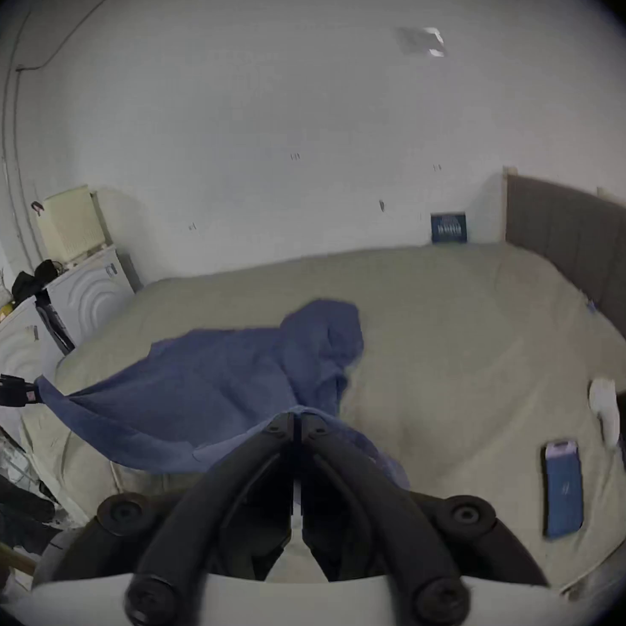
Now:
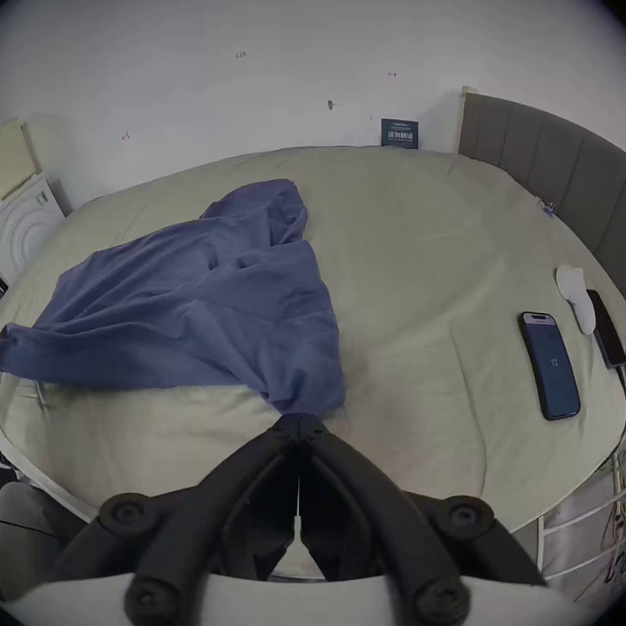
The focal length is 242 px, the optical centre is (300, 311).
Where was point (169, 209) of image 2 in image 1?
[238, 320]
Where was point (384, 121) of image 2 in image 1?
[433, 217]
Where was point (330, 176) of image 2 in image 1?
[386, 296]
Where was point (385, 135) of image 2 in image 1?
[434, 231]
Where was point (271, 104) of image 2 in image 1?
[327, 207]
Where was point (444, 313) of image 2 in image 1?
[474, 455]
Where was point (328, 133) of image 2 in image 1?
[382, 233]
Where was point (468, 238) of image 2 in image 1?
[509, 367]
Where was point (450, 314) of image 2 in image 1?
[479, 456]
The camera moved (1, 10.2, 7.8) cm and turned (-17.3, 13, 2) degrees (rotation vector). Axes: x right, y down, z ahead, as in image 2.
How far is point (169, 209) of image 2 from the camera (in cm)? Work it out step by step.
Match in image 1: (238, 320)
Lens distortion: too large to triangulate
Depth by eye ~ 53.8 cm
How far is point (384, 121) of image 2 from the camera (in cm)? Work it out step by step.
Match in image 1: (433, 217)
Lens distortion: too large to triangulate
Depth by eye ~ 80.3 cm
